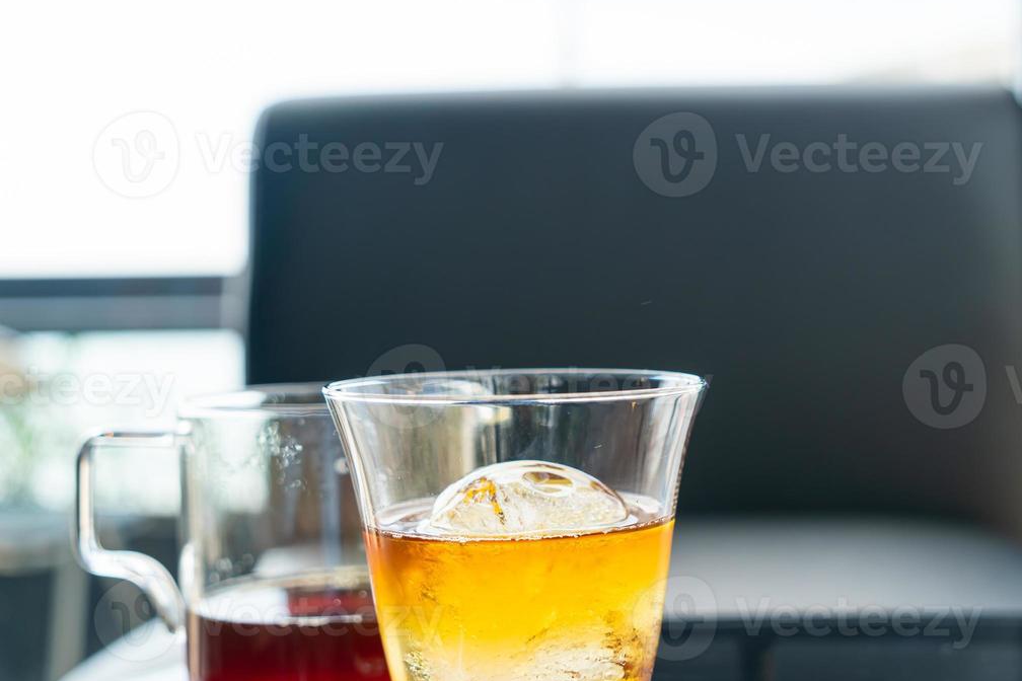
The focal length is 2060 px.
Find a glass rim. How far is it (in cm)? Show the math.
Pixel: (511, 397)
Opposite edges: (323, 391), (708, 382)
Apparent span = √((708 − 323)² + (391 − 382)²) = 385 px
Actual span ≈ 8.7 cm
Distance = focal length × actual span / apparent span = 2060 × 8.7 / 385 = 46.6 cm
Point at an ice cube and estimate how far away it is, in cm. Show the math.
Pixel: (524, 502)
Opposite edges: (431, 509), (619, 497)
Apparent span = √((619 − 431)² + (509 − 497)²) = 188 px
Actual span ≈ 4.2 cm
Distance = focal length × actual span / apparent span = 2060 × 4.2 / 188 = 46.0 cm
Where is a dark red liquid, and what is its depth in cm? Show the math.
Pixel: (288, 646)
Opposite edges: (187, 645), (381, 648)
Apparent span = √((381 − 187)² + (648 − 645)²) = 194 px
Actual span ≈ 5.0 cm
Distance = focal length × actual span / apparent span = 2060 × 5.0 / 194 = 53.1 cm
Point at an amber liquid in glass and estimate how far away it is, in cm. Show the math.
Pixel: (521, 648)
Opposite edges: (384, 645), (656, 651)
Apparent span = √((656 − 384)² + (651 − 645)²) = 272 px
Actual span ≈ 6.0 cm
Distance = focal length × actual span / apparent span = 2060 × 6.0 / 272 = 45.4 cm
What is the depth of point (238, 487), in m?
0.531
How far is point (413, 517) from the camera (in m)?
0.464
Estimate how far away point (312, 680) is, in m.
0.526
